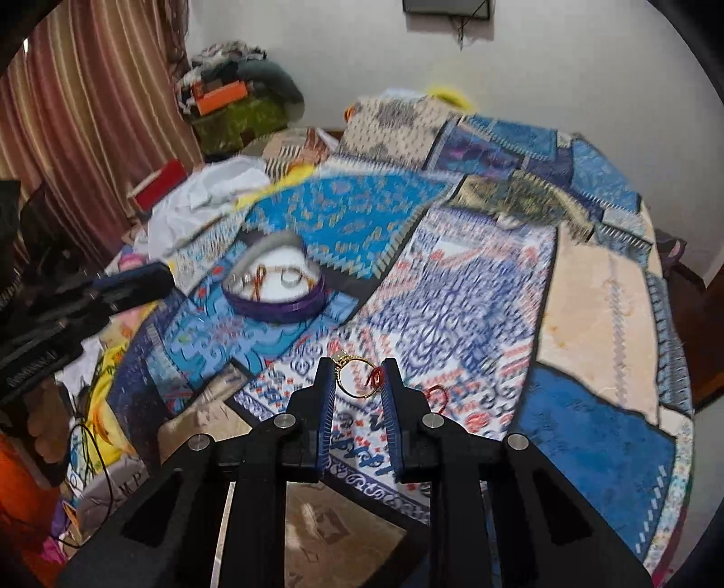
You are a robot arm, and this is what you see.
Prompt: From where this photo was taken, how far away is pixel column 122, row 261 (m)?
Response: Approx. 0.575 meters

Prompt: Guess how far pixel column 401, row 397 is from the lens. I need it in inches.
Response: Approx. 3.4 inches

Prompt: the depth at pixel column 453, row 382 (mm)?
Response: Approx. 168 millimeters

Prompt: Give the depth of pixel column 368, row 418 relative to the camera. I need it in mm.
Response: Approx. 159 millimeters

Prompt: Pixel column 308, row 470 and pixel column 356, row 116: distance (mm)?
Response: Approx. 713 millimeters

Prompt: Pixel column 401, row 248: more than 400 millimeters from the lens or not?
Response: No

